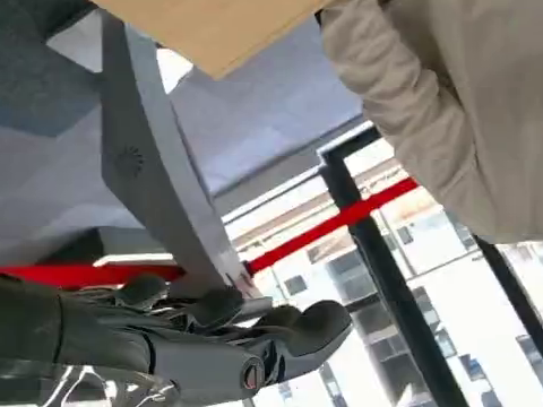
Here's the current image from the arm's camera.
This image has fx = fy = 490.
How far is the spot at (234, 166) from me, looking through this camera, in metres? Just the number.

3.18

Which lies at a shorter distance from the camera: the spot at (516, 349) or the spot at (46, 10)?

spot at (46, 10)

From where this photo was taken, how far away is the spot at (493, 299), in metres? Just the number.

3.21

